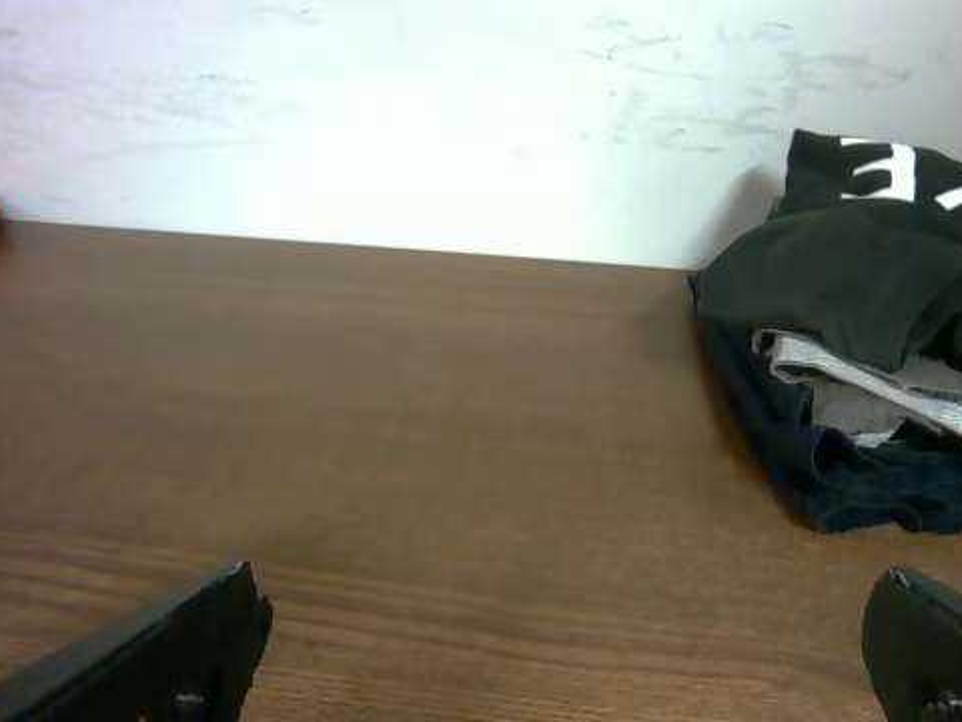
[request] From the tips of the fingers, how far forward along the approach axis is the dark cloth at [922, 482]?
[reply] Around 21.4 centimeters to go.
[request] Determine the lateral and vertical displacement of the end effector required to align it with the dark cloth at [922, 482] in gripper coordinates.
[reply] The gripper should go 18.9 centimeters to the right and 13.0 centimeters down.
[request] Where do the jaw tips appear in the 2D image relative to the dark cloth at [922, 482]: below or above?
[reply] The jaw tips appear below the dark cloth at [922, 482] in the 2D image.
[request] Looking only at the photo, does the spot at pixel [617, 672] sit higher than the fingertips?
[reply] No.
